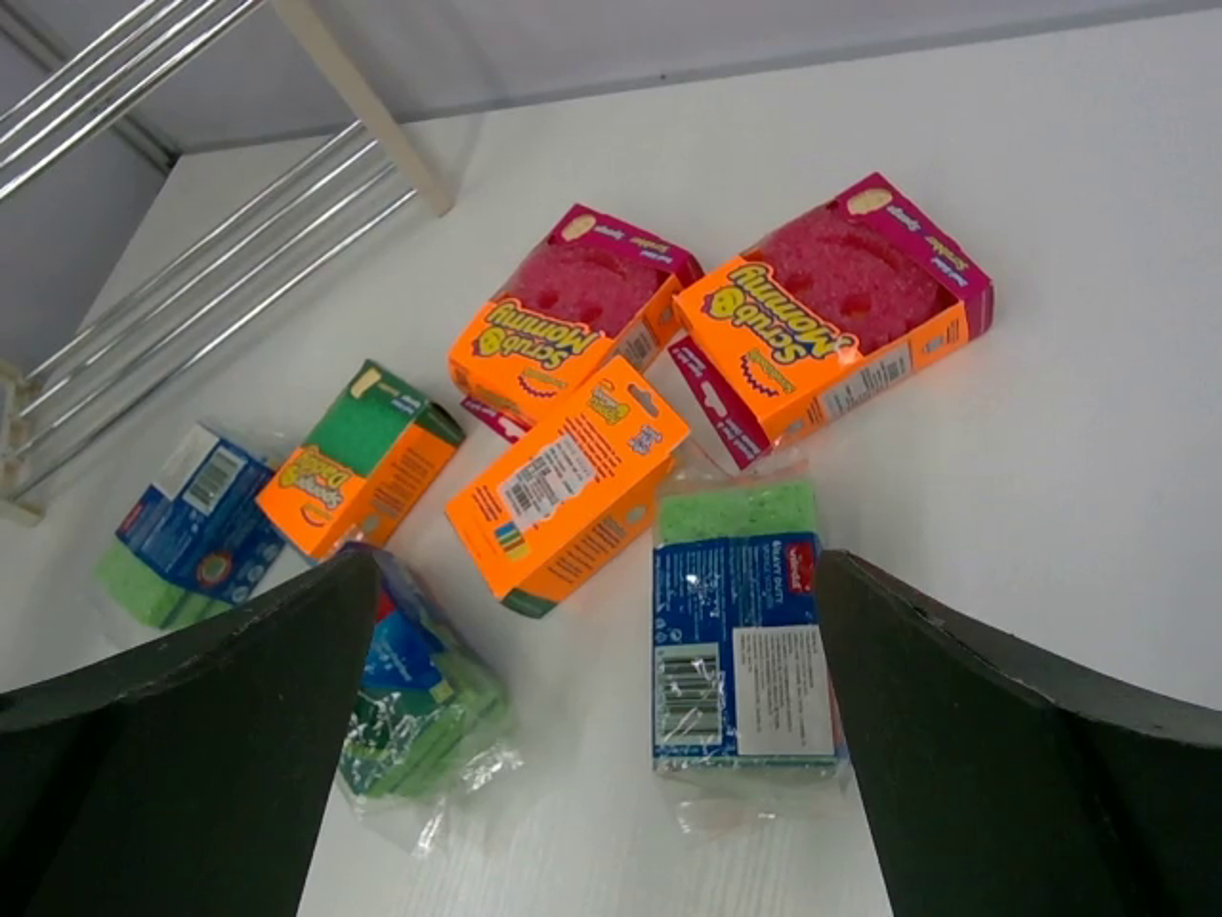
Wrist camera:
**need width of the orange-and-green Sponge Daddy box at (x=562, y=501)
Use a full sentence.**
To grasp the orange-and-green Sponge Daddy box at (x=562, y=501), the gripper must open about 80 millimetres.

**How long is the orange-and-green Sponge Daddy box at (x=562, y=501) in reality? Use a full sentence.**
Based on the photo, the length of the orange-and-green Sponge Daddy box at (x=562, y=501) is estimated at 130 millimetres.

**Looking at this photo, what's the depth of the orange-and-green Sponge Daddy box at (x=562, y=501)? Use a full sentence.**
The orange-and-green Sponge Daddy box at (x=562, y=501) has a depth from the camera of 389 millimetres.

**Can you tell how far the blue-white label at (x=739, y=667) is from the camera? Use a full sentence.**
The scene depth at the blue-white label at (x=739, y=667) is 302 millimetres.

